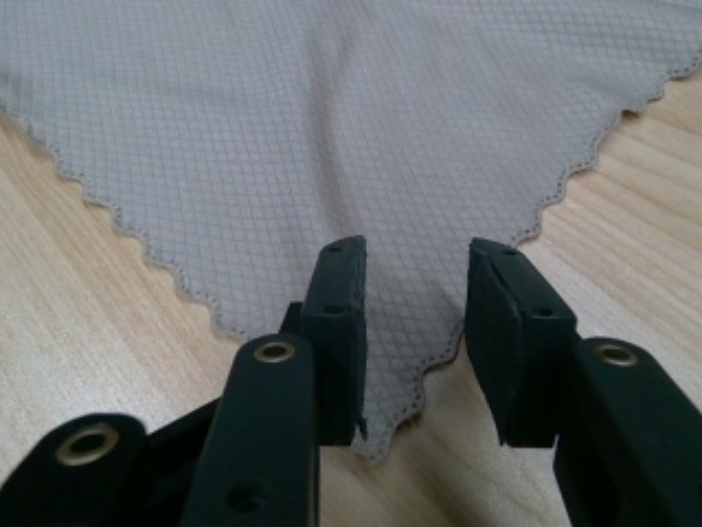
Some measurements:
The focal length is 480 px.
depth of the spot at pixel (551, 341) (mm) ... 69
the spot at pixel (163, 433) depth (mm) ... 64
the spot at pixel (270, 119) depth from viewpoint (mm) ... 143
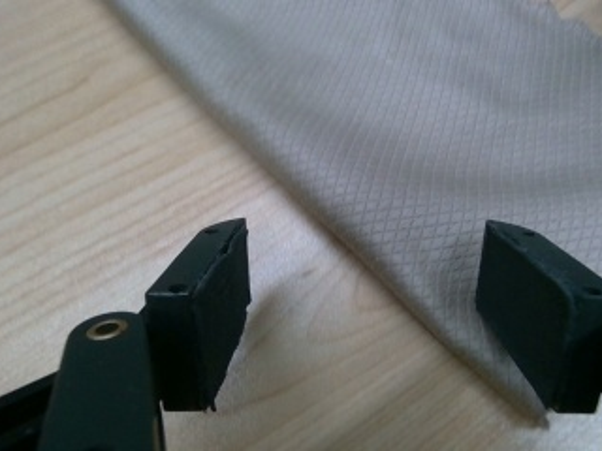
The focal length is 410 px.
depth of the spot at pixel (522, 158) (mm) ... 124
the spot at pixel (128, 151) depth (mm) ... 141
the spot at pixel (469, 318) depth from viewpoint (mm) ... 104
